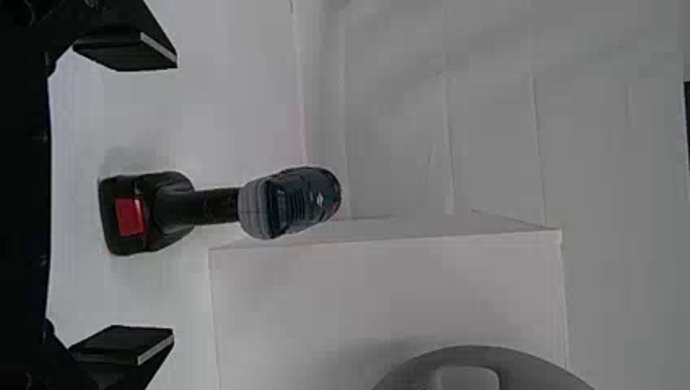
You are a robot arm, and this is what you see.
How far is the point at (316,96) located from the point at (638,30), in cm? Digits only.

85.3

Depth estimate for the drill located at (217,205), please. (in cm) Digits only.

26.9

